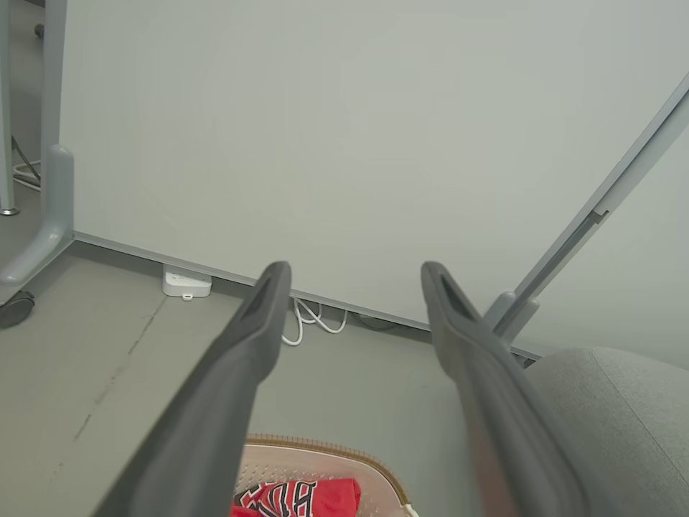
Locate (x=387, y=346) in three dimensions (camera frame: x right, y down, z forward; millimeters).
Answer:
(109, 220, 884)

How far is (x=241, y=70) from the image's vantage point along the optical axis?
1.796ft

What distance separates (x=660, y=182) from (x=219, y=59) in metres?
0.873

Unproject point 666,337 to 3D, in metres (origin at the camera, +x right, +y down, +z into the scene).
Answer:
(0.938, 0.231, 0.946)

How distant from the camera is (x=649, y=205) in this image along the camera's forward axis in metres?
0.703

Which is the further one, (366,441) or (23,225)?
(23,225)

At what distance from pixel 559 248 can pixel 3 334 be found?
41.79 inches

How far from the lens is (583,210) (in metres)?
0.711

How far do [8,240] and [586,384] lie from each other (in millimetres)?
1086

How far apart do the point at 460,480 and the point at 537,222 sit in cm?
54.0

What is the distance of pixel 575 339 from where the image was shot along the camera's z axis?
944 millimetres

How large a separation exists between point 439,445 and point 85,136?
0.866 meters

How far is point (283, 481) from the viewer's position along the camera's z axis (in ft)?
1.557

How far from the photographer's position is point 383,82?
22.09 inches

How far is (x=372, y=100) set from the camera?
576mm

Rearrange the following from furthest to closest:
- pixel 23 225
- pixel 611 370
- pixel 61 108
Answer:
1. pixel 23 225
2. pixel 61 108
3. pixel 611 370

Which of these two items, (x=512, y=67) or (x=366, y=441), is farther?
(x=366, y=441)

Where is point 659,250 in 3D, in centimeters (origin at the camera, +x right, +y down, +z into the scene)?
(75.1, -1.9, 77.1)

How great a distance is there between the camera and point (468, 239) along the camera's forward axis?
2.433 ft

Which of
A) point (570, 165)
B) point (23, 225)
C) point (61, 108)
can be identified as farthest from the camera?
point (23, 225)

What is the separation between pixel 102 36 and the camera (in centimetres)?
51.6

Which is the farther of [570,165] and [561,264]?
[561,264]

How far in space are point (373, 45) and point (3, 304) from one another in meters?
0.694
